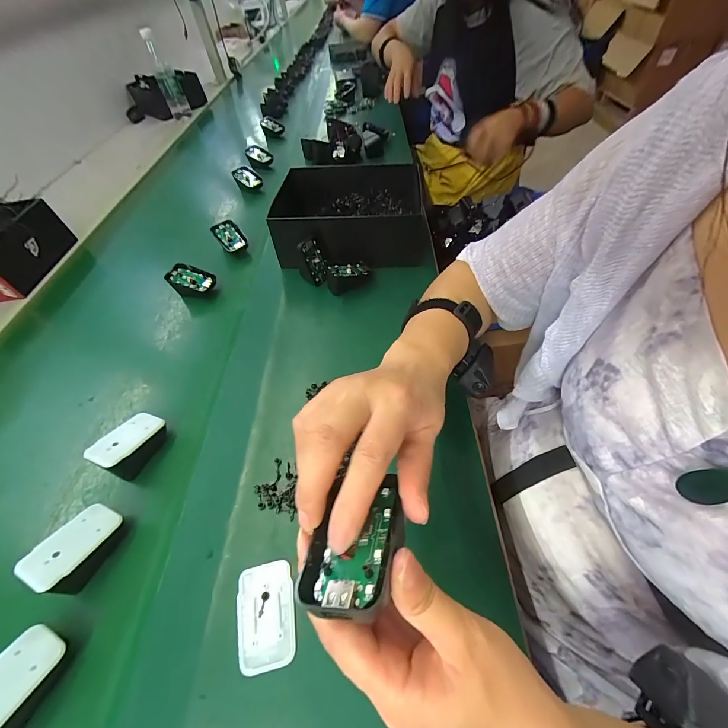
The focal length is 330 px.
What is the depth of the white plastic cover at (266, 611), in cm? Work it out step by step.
Edge pixels: (264, 563), (267, 672)
True size: about 8.8 cm
Apparent size = sqrt((267 - 264)^2 + (672 - 563)^2) = 109 px
Distance from the camera = focal length * true size / apparent size = 330 * 8.8 / 109 = 26.6 cm
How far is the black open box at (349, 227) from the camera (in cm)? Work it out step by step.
Edge pixels: (266, 220), (426, 215)
True size: about 27.7 cm
Apparent size = sqrt((426 - 266)^2 + (220 - 215)^2) = 160 px
Distance from the camera = focal length * true size / apparent size = 330 * 27.7 / 160 = 57.1 cm
